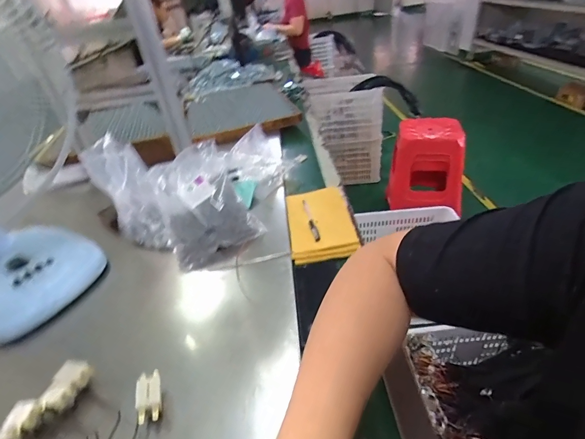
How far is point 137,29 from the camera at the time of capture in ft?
2.536

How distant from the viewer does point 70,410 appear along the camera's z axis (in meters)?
0.432

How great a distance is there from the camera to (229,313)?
0.729 metres

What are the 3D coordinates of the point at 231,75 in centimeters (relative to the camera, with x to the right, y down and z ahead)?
(-31.5, -74.2, 173.5)

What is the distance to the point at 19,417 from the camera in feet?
1.304

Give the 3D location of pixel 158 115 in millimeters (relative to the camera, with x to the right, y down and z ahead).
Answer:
(-360, -280, 907)

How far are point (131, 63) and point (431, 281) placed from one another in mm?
857

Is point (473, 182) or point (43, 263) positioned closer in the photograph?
point (43, 263)

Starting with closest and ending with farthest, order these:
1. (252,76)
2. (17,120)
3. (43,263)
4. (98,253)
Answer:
(43,263) → (98,253) → (17,120) → (252,76)

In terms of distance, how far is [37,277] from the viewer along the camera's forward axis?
0.582 meters

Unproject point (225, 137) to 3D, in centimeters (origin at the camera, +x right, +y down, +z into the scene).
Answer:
(-21.9, -27.0, 111.1)

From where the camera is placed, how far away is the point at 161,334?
0.703m

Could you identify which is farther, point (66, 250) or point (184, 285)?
point (184, 285)

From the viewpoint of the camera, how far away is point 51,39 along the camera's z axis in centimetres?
79.1

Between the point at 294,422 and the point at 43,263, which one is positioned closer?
the point at 294,422

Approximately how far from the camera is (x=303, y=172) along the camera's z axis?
908 mm

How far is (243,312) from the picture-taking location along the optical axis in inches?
28.78

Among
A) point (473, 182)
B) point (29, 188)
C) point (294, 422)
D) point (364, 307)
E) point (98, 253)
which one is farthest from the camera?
point (473, 182)

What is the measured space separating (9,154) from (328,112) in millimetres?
1692

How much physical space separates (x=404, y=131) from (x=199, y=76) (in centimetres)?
114.6

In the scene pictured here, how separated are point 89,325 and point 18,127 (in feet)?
1.913

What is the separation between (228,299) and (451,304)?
52.5 centimetres

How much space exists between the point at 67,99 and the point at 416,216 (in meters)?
1.337
